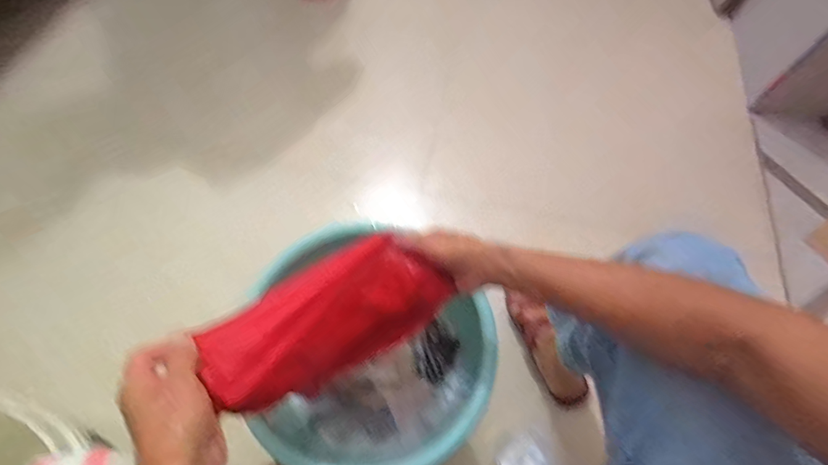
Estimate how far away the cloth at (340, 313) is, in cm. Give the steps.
Endpoints: (209, 396), (438, 266)
True span ≈ 26.9 cm
Span in the image = sqrt((438 - 209)^2 + (396 - 266)^2) = 263 px
Focal length ≈ 420 px
Depth = focal length * true span / span in the image = 420 * 26.9 / 263 = 43.0 cm
